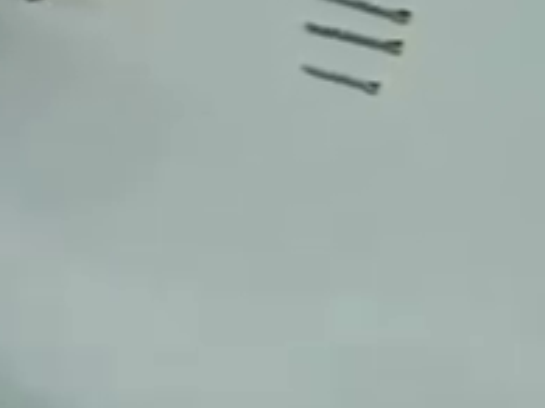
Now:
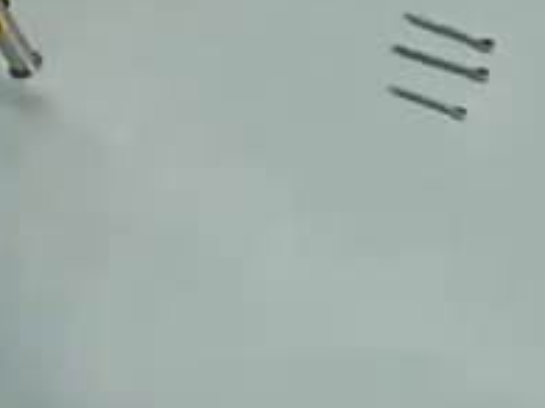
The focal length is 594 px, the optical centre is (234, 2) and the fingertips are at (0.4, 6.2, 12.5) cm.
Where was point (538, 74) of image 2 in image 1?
[459, 43]
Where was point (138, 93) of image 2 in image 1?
[55, 88]
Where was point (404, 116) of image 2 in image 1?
[315, 95]
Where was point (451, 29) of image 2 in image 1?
[366, 3]
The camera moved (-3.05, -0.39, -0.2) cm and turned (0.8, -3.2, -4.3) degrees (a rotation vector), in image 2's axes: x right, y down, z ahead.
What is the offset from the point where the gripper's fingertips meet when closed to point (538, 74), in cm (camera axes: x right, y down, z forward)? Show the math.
Match in image 1: (459, 43)
Lens distortion: too large to triangulate
Estimated depth ≈ 27.5 cm
Right of the camera ≈ 15.6 cm
Down from the camera ≈ 3.7 cm
From the fingertips = (right, down, depth) - fingertips = (15.6, 3.7, 27.5) - (0.4, 6.2, 12.5) = (15.2, -2.5, 15.0) cm
Between the fingers? no
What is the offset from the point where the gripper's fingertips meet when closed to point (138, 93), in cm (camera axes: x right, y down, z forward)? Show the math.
Match in image 1: (55, 88)
Lens distortion: too large to triangulate
Estimated depth ≈ 29.8 cm
Right of the camera ≈ -4.9 cm
Down from the camera ≈ 4.7 cm
From the fingertips = (right, down, depth) - fingertips = (-4.9, 4.7, 29.8) - (0.4, 6.2, 12.5) = (-5.3, -1.5, 17.3) cm
Between the fingers? no
